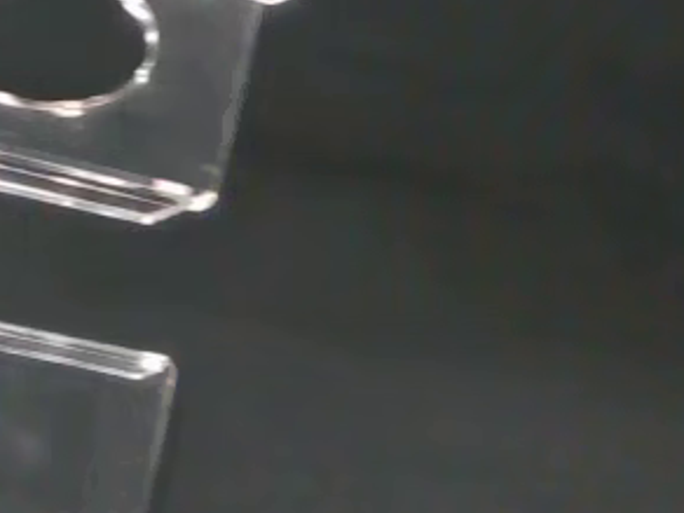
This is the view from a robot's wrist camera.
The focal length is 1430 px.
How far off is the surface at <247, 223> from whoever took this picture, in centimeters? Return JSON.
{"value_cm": 52.3}
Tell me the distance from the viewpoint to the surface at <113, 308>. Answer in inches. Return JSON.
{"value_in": 19.2}
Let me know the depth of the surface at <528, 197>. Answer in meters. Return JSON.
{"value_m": 0.561}
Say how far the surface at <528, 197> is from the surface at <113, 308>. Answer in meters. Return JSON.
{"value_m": 0.173}
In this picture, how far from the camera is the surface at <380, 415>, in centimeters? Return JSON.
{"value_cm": 48.5}
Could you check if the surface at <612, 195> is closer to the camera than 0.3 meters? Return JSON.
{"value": false}
